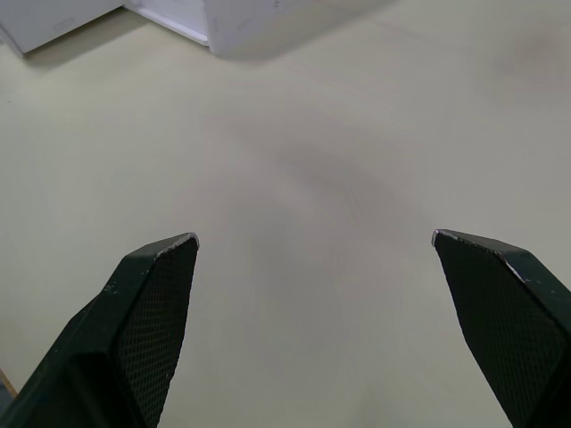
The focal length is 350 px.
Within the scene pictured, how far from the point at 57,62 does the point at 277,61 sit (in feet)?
0.676

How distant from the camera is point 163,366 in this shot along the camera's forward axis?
0.074 meters

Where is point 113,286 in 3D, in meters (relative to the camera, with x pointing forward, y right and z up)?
(0.065, -0.032, -0.014)

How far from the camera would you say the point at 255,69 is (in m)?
0.297

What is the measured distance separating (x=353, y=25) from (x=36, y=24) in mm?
291

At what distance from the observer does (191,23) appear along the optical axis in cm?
31.0

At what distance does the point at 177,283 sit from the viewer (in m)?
0.083

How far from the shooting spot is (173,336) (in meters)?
0.081

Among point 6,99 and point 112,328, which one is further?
point 6,99

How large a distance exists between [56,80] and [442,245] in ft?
1.136

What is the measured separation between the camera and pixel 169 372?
7.8cm

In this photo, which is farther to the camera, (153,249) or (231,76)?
(231,76)

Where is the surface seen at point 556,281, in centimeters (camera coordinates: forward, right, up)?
(6.6, 5.1, -1.3)

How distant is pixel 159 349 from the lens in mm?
71

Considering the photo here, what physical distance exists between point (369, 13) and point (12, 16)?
1.057 ft

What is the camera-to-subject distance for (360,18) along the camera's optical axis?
33.7cm

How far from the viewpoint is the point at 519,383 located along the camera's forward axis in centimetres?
6.7

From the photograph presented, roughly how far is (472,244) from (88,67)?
35.1 centimetres

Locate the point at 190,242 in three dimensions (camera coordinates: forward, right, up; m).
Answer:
(0.091, -0.025, -0.008)

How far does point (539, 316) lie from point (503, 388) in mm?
21
